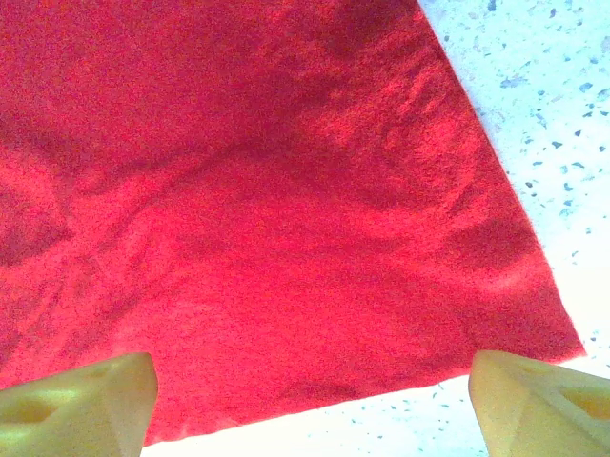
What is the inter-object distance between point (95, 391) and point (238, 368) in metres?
0.121

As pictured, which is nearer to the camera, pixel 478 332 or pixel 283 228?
pixel 478 332

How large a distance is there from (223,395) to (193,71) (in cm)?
15.7

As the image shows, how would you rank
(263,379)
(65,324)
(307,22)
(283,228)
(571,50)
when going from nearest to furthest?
(571,50)
(307,22)
(283,228)
(263,379)
(65,324)

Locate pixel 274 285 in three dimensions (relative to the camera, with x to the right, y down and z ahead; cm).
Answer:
(-1.4, 2.3, 16.4)

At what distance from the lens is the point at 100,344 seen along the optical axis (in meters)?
0.225

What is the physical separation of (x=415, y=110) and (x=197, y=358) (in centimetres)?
15.8

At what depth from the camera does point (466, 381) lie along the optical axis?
142 mm

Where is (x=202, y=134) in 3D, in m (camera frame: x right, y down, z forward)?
(-0.044, -0.041, 0.158)

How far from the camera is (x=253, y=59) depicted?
0.141 metres

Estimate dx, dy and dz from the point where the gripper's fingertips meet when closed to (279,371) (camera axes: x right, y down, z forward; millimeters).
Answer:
(-14, 31, 82)

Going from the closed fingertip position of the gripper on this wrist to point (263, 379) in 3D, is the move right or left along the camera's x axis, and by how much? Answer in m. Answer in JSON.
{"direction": "left", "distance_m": 0.022}

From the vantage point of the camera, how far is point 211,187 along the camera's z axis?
0.163 metres

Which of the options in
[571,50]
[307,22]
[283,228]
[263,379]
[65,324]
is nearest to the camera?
[571,50]

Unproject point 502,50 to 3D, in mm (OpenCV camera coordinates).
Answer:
(59, -55, 111)

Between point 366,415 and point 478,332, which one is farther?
point 366,415

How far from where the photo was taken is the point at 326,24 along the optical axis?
128mm

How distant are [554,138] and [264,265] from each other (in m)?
0.115

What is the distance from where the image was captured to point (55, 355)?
24.8 centimetres

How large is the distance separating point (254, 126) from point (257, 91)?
0.042 feet

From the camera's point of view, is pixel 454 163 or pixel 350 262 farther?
pixel 350 262

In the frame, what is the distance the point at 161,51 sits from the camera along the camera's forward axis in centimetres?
15.6

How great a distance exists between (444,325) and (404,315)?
0.015 m

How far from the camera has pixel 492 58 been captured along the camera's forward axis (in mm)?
113

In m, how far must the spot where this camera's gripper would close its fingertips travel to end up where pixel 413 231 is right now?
0.065

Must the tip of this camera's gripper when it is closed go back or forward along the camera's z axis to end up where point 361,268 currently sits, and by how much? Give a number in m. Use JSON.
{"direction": "forward", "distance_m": 0.052}

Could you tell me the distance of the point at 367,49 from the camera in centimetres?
12.5
